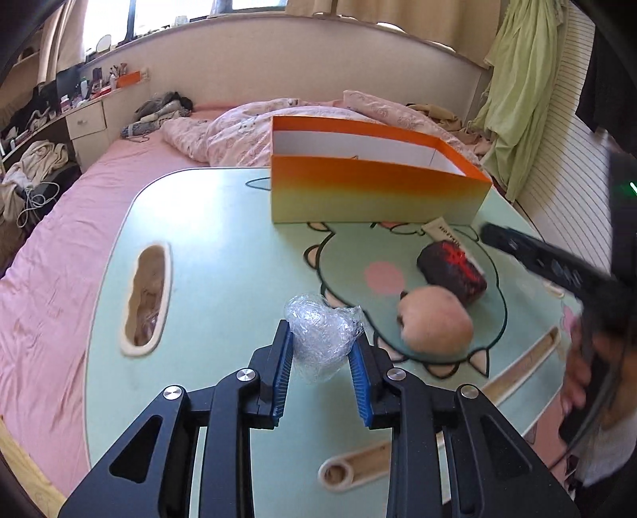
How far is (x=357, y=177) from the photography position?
0.194 meters

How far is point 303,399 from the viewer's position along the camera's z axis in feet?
0.414

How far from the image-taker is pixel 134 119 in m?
0.870

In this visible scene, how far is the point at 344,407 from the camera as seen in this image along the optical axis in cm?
12.5

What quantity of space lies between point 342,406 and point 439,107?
1.215 m

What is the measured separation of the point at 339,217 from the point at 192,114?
1320 millimetres

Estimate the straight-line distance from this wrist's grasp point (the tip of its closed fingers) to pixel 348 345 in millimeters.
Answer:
33

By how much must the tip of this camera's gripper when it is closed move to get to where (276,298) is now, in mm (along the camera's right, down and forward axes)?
(-29, -12, 40)

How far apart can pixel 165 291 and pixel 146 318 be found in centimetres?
3.8

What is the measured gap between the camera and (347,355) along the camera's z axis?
0.334 feet

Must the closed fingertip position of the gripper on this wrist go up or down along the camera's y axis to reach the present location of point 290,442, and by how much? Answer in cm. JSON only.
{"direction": "down", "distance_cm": 6.2}

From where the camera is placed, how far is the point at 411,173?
19.6 cm

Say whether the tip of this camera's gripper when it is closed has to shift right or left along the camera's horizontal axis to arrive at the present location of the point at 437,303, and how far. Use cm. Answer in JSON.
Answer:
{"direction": "right", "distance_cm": 7.6}

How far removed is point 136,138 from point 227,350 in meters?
1.325

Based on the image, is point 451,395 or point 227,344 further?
point 227,344

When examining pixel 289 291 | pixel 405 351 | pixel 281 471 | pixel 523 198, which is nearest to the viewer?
pixel 281 471

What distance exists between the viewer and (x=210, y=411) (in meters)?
0.056

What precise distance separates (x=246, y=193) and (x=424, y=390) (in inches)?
9.67

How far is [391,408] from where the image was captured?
6.4 cm

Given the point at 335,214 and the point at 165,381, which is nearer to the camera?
the point at 165,381

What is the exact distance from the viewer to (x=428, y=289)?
0.157 metres

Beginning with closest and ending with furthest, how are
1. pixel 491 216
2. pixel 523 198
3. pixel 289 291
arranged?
pixel 289 291 → pixel 491 216 → pixel 523 198

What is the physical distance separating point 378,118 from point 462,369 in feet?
1.832

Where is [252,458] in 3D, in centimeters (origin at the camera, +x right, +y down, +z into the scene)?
(-3.6, 10.3, 9.9)

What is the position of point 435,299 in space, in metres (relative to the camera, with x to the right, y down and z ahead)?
(0.076, 0.022, 0.145)

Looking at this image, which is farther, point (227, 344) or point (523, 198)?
point (523, 198)

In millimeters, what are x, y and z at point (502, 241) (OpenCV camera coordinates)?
(145, -20, 152)
